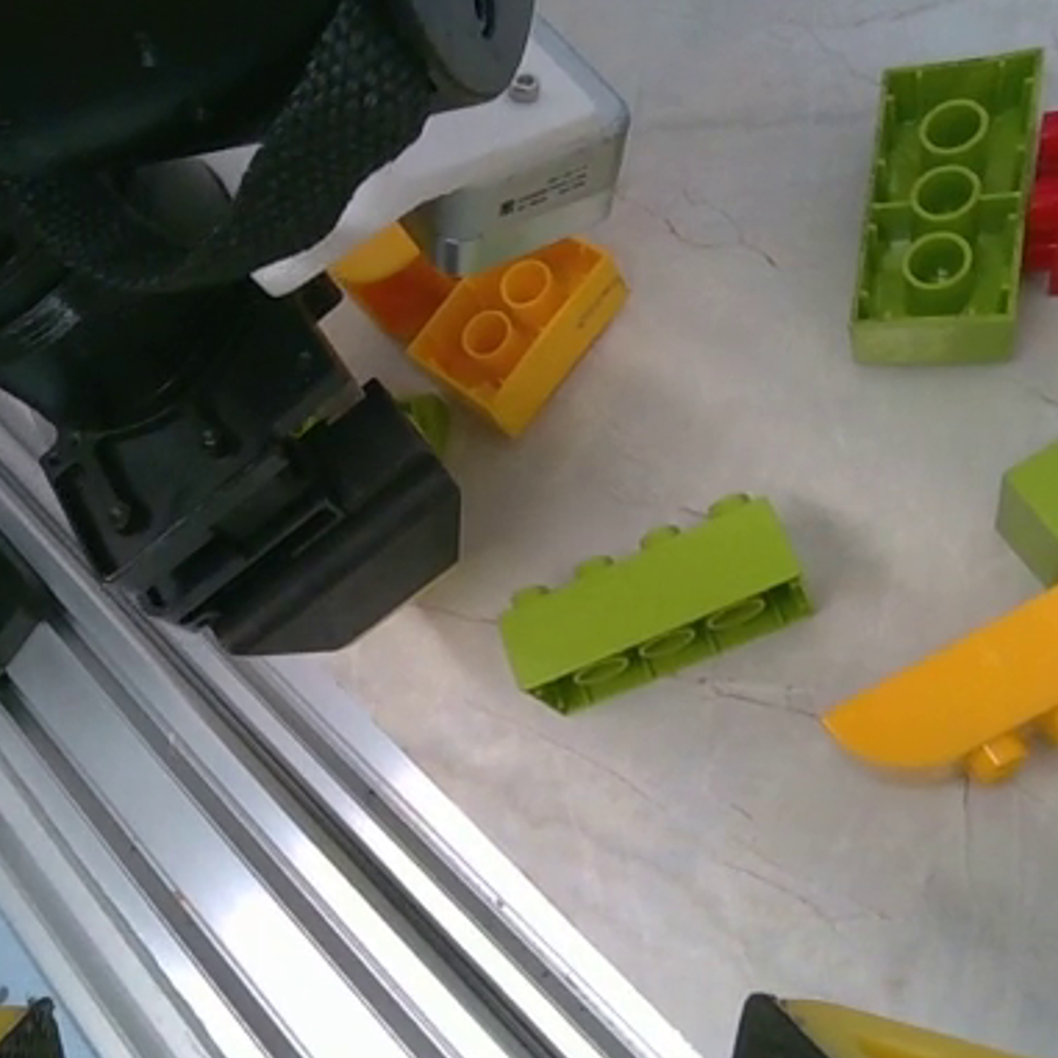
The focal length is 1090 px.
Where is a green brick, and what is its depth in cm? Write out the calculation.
Pixel: (715, 587)
Endpoints: (513, 673), (791, 545)
Size in the image = sqrt((791 - 513)**2 + (673 - 545)**2) = 306 px
Actual size ~ 6.3 cm
Distance from the camera = focal length * actual size / size in the image = 1090 * 6.3 / 306 = 22.4 cm
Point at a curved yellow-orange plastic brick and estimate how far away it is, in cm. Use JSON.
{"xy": [956, 712], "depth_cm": 20.0}
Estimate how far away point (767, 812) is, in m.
0.240
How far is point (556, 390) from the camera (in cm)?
28.8
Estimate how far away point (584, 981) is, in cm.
25.0
